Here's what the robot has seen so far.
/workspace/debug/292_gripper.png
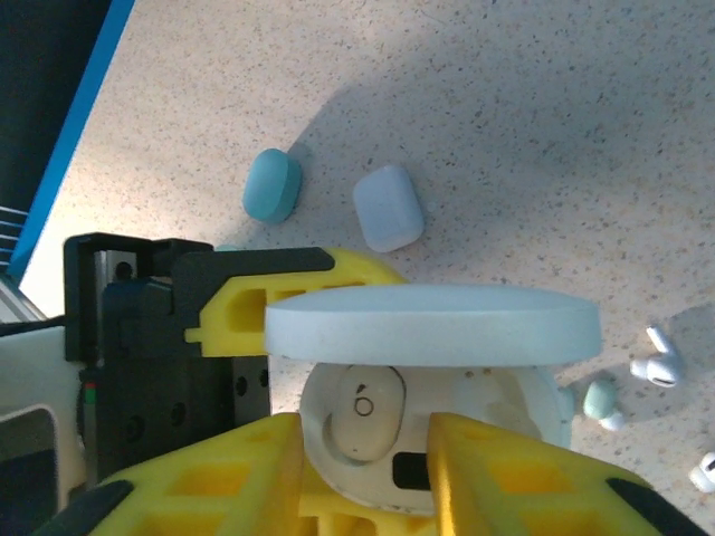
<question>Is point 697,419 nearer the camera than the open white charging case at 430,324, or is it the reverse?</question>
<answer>The open white charging case at 430,324.</answer>
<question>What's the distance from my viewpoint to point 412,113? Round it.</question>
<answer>Approx. 33cm.</answer>
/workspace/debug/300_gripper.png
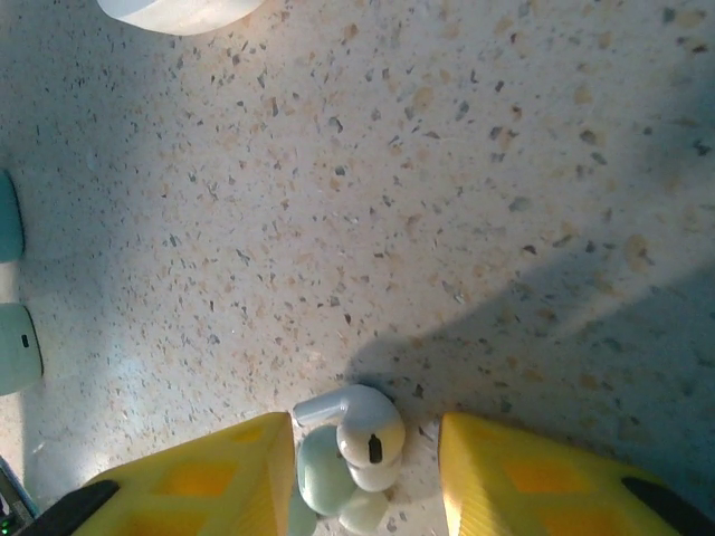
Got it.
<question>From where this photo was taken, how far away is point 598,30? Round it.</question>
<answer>Approx. 7cm.</answer>
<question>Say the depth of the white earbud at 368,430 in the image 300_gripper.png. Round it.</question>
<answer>Approx. 9cm.</answer>
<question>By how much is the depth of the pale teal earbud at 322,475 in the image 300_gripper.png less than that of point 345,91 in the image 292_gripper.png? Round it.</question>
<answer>26cm.</answer>
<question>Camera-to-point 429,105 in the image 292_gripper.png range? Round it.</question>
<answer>Approx. 32cm.</answer>
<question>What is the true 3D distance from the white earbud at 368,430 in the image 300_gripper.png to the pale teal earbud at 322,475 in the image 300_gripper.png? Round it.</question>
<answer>Approx. 2cm.</answer>
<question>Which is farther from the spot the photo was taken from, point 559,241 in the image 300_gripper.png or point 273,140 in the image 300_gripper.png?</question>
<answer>Point 273,140 in the image 300_gripper.png.</answer>
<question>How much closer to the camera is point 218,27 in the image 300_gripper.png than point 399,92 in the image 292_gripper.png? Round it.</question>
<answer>22cm.</answer>
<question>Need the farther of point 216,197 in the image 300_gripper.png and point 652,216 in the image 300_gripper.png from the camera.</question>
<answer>Point 216,197 in the image 300_gripper.png.</answer>
